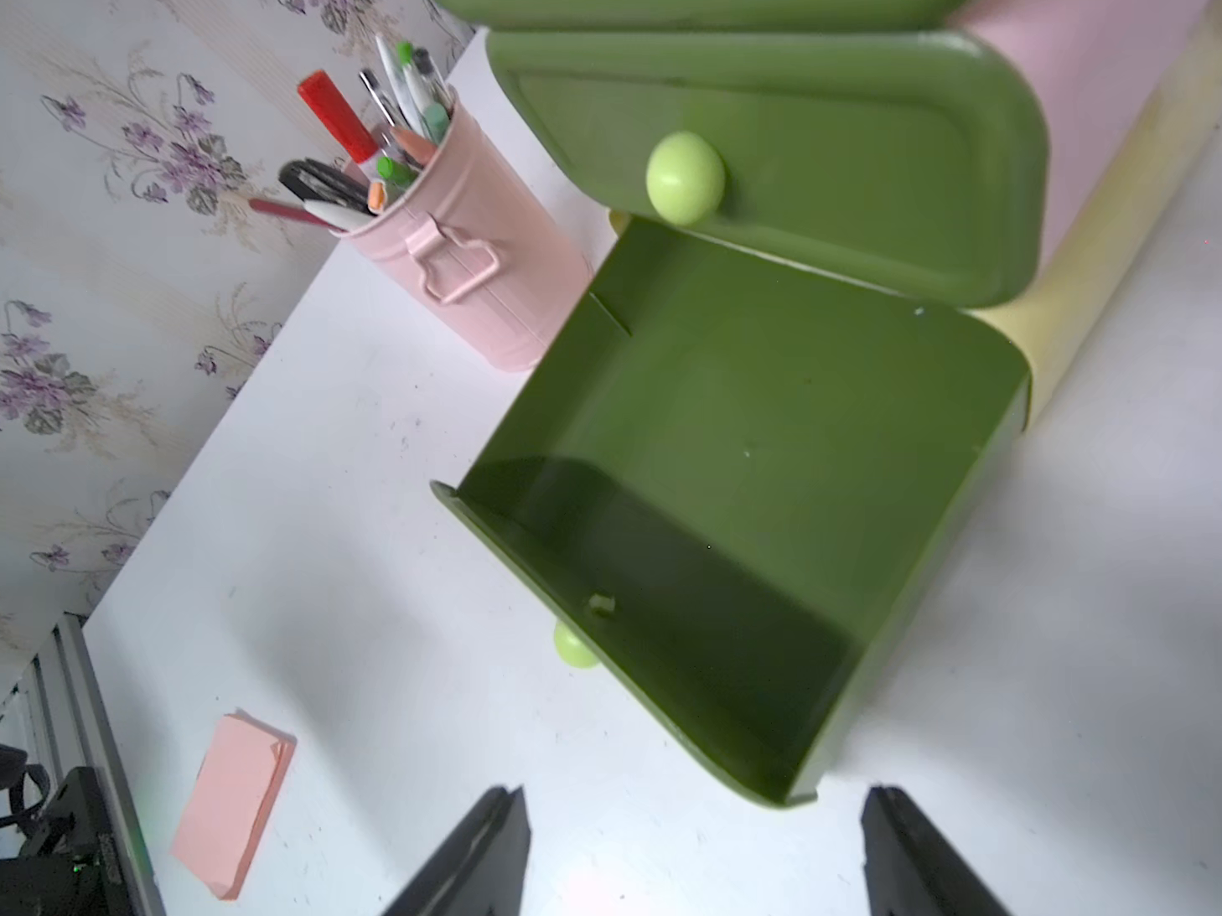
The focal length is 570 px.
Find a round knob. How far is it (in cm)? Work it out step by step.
Location: (685, 161)
Edge pixels: (646, 178), (725, 178)
Span in pixels = 725 - 646 = 79 px
True span ≈ 2.3 cm
Depth = focal length × true span / span in pixels = 570 × 2.3 / 79 = 16.6 cm
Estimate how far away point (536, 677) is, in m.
0.27
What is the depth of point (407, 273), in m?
0.29
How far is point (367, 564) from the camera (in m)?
0.36
